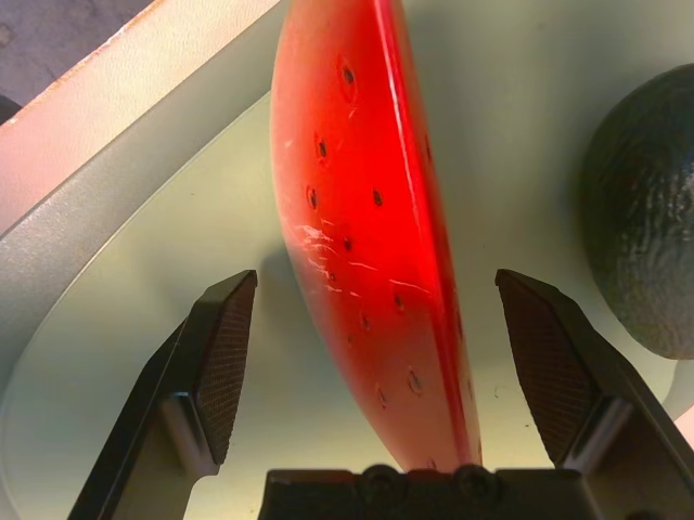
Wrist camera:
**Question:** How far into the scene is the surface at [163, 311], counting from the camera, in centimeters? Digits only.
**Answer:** 13.8

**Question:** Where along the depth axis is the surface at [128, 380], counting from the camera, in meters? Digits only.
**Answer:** 0.142

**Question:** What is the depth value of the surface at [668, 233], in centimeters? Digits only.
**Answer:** 11.9

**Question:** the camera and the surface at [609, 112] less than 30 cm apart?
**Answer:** Yes

